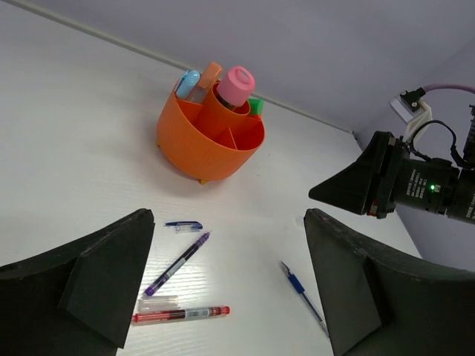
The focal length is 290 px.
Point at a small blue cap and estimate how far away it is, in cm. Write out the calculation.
Location: (183, 225)
Endpoints: (171, 227), (202, 225)
Apparent span = √((202 - 171)² + (227 - 225)²) = 31 px
Physical span ≈ 4.1 cm
Distance = focal length · physical span / apparent span = 290 · 4.1 / 31 = 38.4 cm
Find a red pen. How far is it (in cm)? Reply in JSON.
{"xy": [179, 314], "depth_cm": 31.0}
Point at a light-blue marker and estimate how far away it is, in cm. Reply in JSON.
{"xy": [188, 81], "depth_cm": 36.0}
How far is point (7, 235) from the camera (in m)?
0.271
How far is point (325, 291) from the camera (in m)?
0.124
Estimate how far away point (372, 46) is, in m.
0.694
